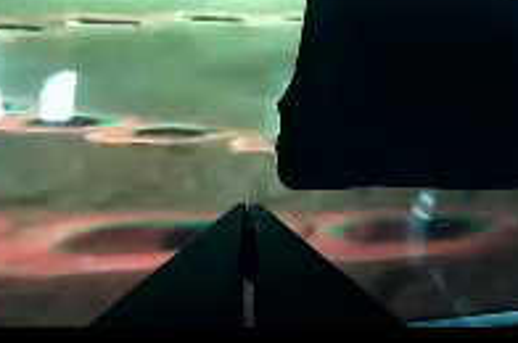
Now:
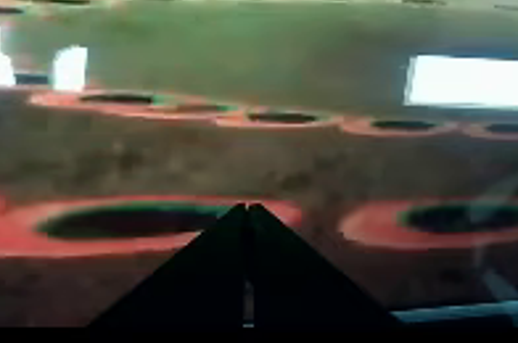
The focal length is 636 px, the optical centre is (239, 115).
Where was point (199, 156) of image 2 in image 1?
[187, 177]
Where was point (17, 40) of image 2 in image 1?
[4, 70]
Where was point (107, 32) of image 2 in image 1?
[93, 59]
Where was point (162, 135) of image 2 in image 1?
[150, 158]
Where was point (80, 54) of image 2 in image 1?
[68, 81]
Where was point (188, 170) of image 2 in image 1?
[177, 191]
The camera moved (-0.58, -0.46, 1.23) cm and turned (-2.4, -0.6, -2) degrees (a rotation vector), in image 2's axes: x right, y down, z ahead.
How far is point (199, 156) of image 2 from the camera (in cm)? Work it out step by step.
Match in image 1: (187, 177)
Lens distortion: small
Corrected for the turn = (187, 177) rotated by (2.4, 0.6, 2) degrees = (192, 148)
Shift in y = 148 - 156 = -8 px, too small to triangulate
Depth by eye: about 46.6 cm
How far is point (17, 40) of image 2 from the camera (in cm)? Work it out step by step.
Match in image 1: (4, 70)
Lens distortion: small
Corrected for the turn = (4, 70) rotated by (2.4, 0.6, 2) degrees = (13, 35)
Shift in y = 35 - 40 = -5 px, too small to triangulate
Depth by eye: about 40.5 cm
